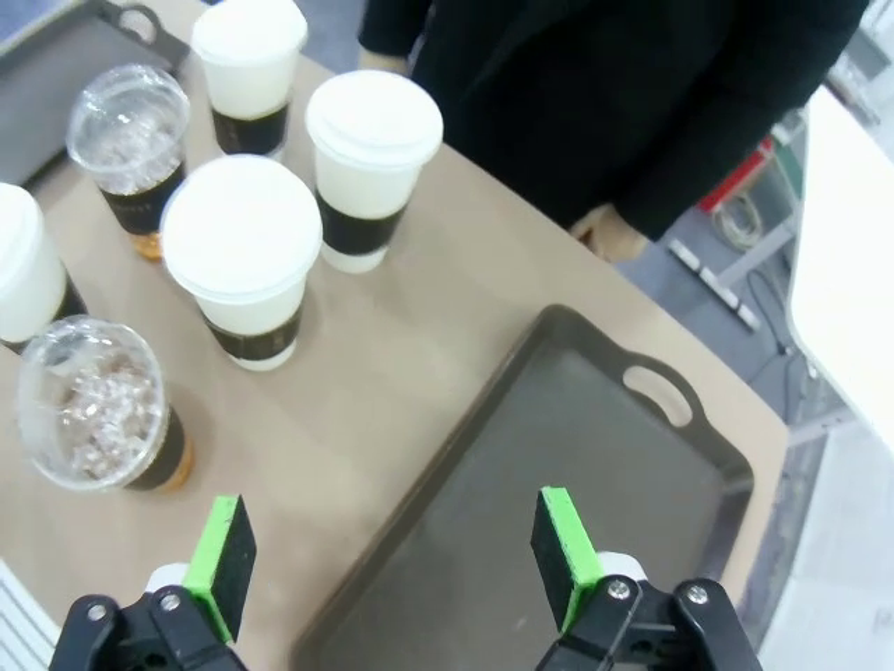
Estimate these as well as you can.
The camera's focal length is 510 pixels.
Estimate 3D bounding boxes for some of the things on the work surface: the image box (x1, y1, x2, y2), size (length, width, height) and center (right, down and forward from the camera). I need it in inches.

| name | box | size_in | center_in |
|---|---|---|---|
| clear plastic cup | [15, 316, 194, 492] | [3.7, 3.4, 6.2] | [-7.9, 2.3, 10.5] |
| white paper cup | [162, 155, 321, 370] | [3.3, 3.3, 6.6] | [-5.2, -1.2, 12.7] |

